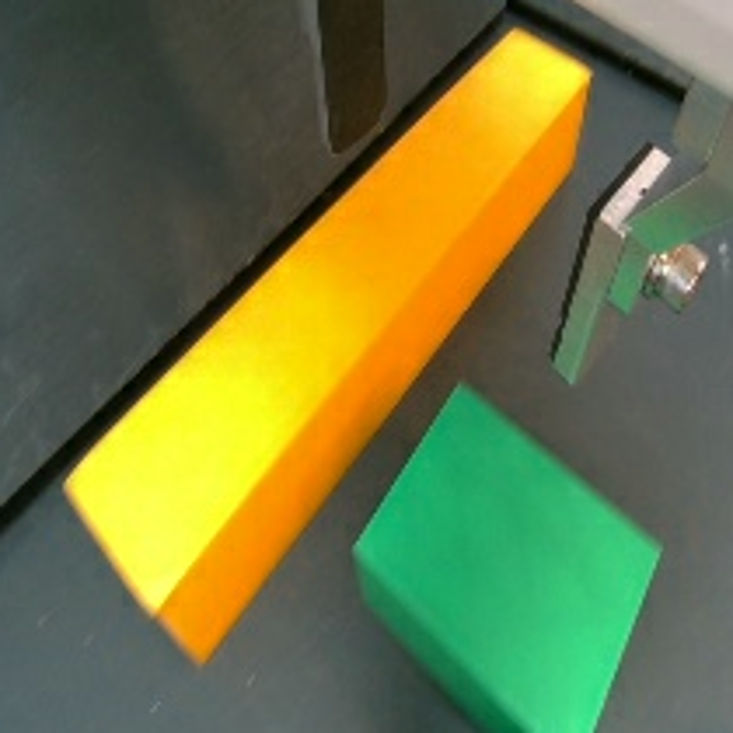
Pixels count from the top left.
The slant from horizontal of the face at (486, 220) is 90 degrees.
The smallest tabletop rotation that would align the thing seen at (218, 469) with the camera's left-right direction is 47 degrees.
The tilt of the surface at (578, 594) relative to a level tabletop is 1 degree.
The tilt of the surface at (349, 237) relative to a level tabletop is 2 degrees.
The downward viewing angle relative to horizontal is 56 degrees.
